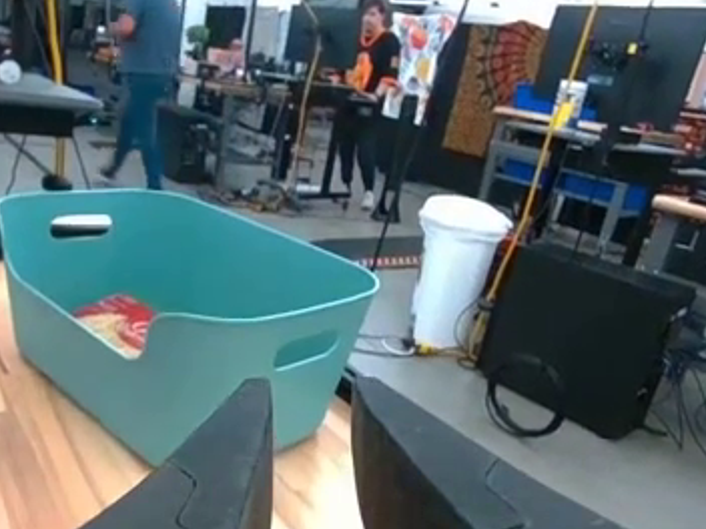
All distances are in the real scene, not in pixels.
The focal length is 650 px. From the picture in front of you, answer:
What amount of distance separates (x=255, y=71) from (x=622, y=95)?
2.603 metres

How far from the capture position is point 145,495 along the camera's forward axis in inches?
2.48

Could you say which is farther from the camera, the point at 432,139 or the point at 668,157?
the point at 432,139

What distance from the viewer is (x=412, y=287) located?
12.117ft

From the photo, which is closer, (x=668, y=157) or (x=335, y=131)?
(x=668, y=157)

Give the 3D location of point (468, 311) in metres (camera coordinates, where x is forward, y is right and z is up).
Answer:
(2.831, 0.472, -0.201)

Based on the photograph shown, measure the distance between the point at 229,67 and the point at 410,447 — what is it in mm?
4818

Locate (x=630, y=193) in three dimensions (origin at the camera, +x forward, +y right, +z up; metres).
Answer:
(3.066, 1.202, 0.309)

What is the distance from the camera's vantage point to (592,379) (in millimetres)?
2467

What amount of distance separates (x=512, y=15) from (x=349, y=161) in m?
1.743

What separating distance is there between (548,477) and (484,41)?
398.9 cm

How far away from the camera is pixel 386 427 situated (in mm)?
86

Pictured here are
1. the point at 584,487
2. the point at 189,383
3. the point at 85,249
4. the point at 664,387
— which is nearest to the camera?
the point at 189,383

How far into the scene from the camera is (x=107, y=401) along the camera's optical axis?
404mm

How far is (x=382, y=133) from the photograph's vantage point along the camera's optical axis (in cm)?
468.5

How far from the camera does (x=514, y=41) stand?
17.067 ft

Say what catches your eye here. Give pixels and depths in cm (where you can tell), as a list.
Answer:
- white bin (456, 269): 275.6 cm
- wooden table (53, 457): 37.6 cm
- teal basket (201, 317)

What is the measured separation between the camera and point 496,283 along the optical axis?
267.0 cm
